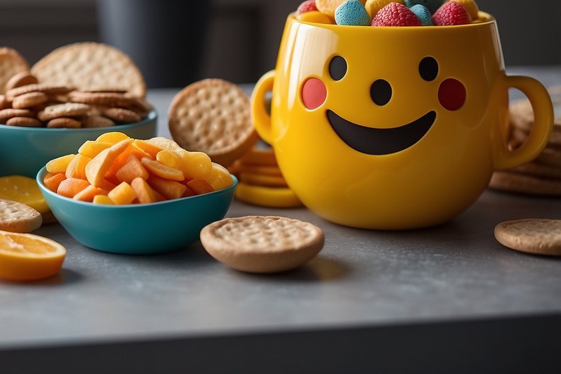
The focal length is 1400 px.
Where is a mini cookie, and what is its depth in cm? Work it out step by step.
Position in the image: (262, 242)
Opposite edges: (201, 241), (322, 244)
Size in pixels = √((322 - 201)² + (244 - 241)²) = 121 px
True size ≈ 6.3 cm
Depth = focal length × true size / size in pixels = 1400 × 6.3 / 121 = 72.9 cm
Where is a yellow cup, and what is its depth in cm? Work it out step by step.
Position in the image: (394, 120)
Opposite edges: (254, 118), (552, 120)
Size in pixels = √((552 - 254)² + (120 - 118)²) = 298 px
True size ≈ 16.6 cm
Depth = focal length × true size / size in pixels = 1400 × 16.6 / 298 = 78.0 cm
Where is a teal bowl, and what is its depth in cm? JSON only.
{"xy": [31, 146], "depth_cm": 83.7}
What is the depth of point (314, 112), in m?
0.786
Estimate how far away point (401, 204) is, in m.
0.785
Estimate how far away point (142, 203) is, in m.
0.743
